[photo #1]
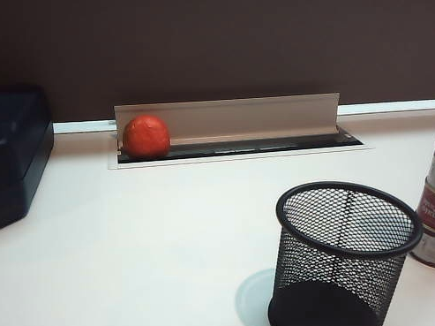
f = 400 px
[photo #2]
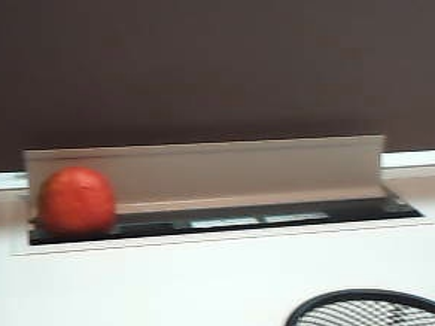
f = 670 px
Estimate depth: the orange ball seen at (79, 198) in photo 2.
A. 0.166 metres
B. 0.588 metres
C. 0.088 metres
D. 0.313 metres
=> B.
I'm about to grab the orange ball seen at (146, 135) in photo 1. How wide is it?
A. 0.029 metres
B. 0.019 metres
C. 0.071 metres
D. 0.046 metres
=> C.
